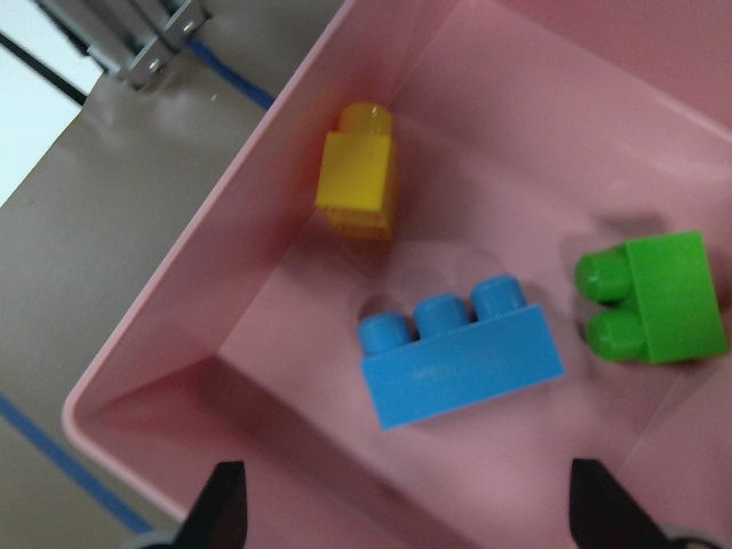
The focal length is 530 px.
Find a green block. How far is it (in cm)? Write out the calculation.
Location: (654, 280)
Edges: (637, 240), (661, 362)
Size in pixels = √((661 − 637)² + (362 − 240)²) = 124 px
Actual size ≈ 6.2 cm
Depth = focal length × actual size / size in pixels = 530 × 6.2 / 124 = 26.5 cm
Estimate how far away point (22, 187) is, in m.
0.33
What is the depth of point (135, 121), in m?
0.33
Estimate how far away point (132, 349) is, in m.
0.22
